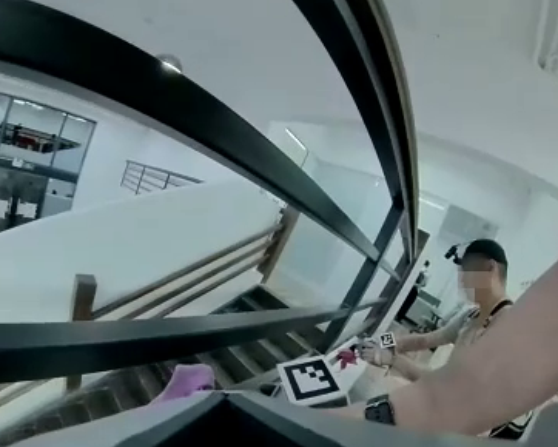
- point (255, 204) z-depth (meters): 2.44
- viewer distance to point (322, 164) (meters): 4.90
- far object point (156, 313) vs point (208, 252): point (208, 252)
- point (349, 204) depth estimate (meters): 4.46
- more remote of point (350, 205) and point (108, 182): point (108, 182)
